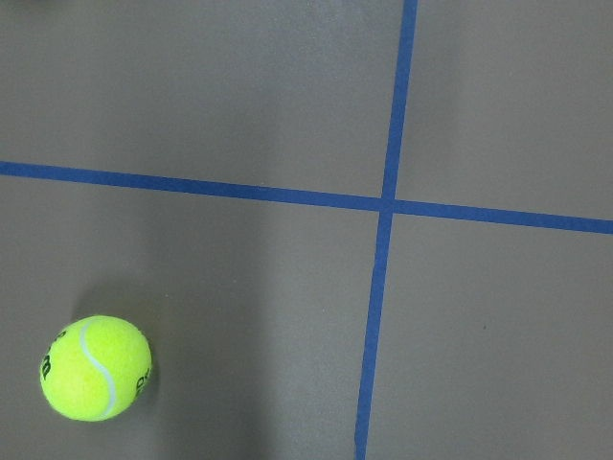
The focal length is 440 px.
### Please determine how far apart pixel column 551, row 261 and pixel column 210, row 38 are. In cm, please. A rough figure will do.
Around 30 cm.

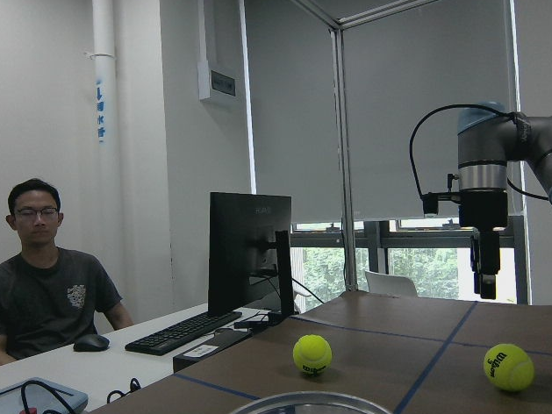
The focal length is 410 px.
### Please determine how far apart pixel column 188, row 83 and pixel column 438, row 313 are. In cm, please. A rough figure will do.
Around 200 cm.

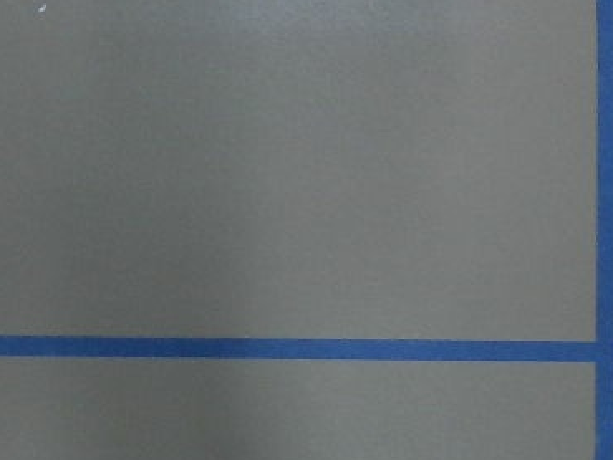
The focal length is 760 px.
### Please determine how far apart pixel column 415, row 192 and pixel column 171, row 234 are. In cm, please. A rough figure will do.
Around 12 cm.

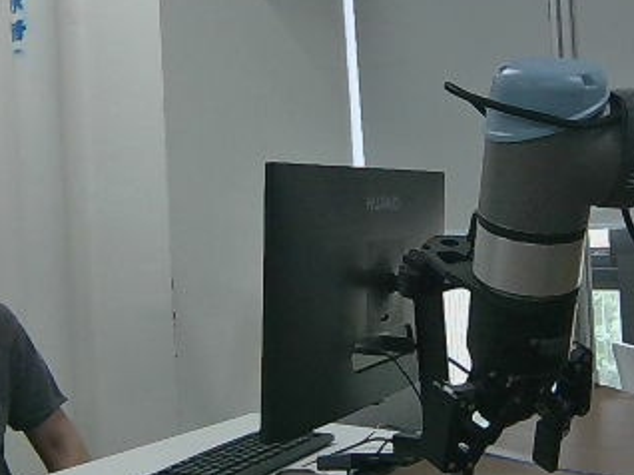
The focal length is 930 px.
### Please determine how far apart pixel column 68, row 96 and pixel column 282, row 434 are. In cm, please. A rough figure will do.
Around 172 cm.

